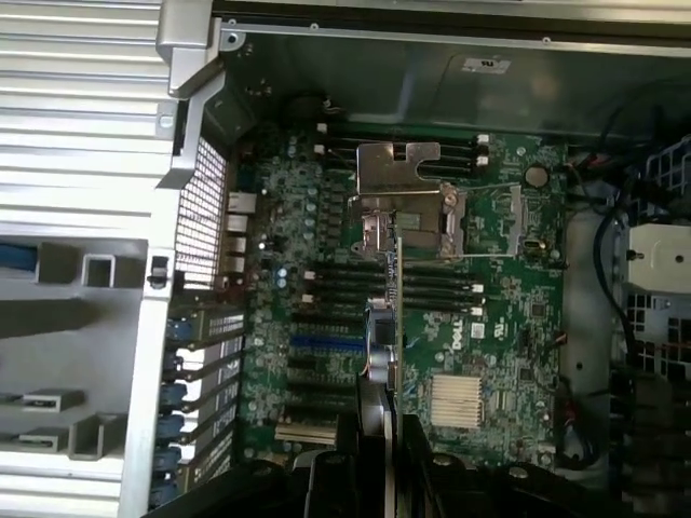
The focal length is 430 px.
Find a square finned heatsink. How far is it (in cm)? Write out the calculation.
Pixel: (461, 401)
Edges: (456, 376), (456, 427)
Size in the image = 427 − 376 = 51 px
True size ≈ 4.6 cm
Depth = focal length × true size / size in the image = 430 × 4.6 / 51 = 38.8 cm
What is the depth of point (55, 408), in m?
0.382
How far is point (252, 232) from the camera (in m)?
0.387
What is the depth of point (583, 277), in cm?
38.7
